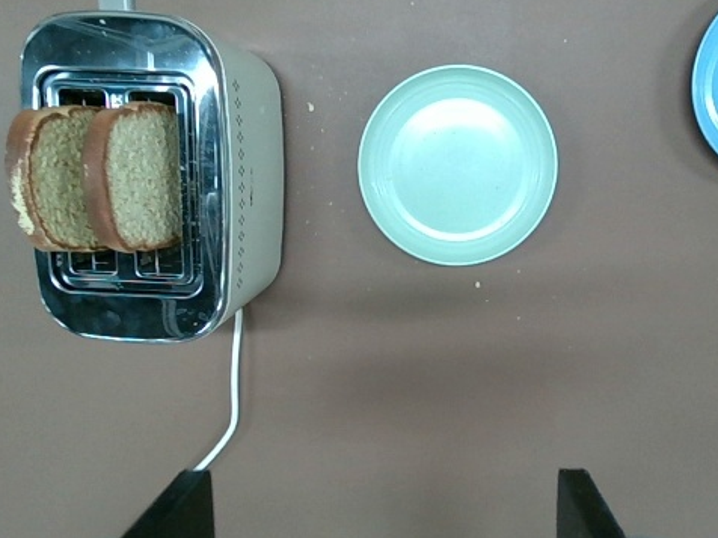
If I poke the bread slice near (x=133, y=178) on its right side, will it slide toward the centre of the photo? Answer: no
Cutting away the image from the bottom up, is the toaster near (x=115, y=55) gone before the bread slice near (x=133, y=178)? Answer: no
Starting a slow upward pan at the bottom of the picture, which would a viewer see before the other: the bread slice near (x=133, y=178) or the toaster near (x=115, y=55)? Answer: the bread slice
